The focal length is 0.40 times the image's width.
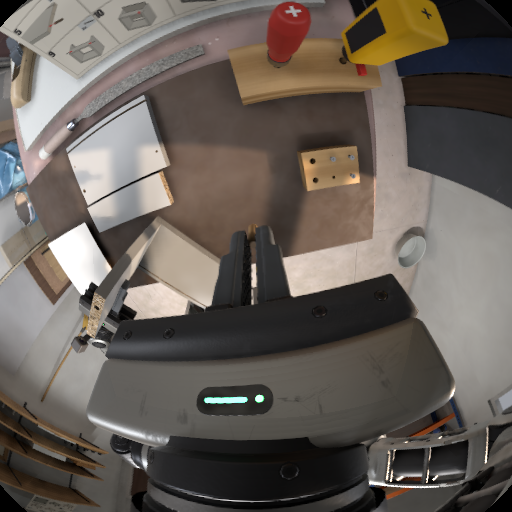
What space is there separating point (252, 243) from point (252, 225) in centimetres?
2.5

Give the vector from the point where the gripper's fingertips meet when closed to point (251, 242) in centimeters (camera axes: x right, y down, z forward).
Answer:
(-0.1, 0.2, -0.5)

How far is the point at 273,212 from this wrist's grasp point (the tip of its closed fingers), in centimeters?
21.2

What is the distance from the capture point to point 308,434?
30mm

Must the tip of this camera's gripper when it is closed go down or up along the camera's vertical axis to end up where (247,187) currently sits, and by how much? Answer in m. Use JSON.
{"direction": "up", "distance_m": 0.101}

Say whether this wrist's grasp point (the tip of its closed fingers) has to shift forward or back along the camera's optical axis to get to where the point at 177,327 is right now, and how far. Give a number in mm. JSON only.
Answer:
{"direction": "back", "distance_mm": 87}

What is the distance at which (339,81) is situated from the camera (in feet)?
0.579

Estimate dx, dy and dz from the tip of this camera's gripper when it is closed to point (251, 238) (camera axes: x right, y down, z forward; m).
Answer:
(-0.001, -0.001, -0.003)

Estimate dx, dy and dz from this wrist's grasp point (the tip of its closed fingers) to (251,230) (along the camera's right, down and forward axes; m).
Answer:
(-0.002, -0.008, 0.007)

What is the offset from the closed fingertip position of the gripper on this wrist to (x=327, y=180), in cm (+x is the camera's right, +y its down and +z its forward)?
(11.1, -10.4, 13.7)

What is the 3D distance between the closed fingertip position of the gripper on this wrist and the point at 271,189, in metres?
0.204

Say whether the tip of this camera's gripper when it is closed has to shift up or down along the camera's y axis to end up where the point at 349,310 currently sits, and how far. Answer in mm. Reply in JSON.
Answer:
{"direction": "down", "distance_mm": 28}

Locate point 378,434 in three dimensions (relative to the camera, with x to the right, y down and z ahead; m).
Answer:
(0.026, 0.038, 0.027)

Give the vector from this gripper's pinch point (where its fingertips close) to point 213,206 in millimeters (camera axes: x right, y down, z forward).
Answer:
(-71, -73, 192)

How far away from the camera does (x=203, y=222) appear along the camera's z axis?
1.181 feet

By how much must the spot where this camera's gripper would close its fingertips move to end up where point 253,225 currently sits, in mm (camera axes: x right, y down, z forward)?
(0, -13, 14)

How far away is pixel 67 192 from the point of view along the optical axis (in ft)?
0.992

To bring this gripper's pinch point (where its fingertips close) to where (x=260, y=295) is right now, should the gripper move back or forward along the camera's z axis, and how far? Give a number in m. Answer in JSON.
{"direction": "back", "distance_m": 0.063}
